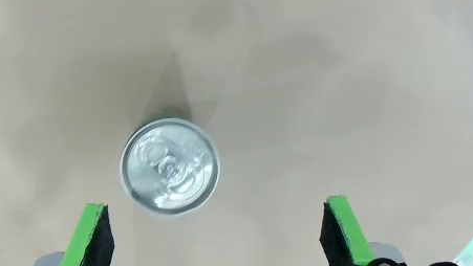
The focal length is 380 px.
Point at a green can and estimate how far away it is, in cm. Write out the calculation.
Location: (170, 167)
Edge pixels: (134, 132), (204, 202)
Size in pixels = sqrt((204 - 134)^2 + (202 - 132)^2) = 99 px
Real size: about 5.2 cm
Depth = focal length * real size / size in pixels = 380 * 5.2 / 99 = 20.0 cm
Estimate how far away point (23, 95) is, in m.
0.304
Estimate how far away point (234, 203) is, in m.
0.335
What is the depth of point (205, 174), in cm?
19.6
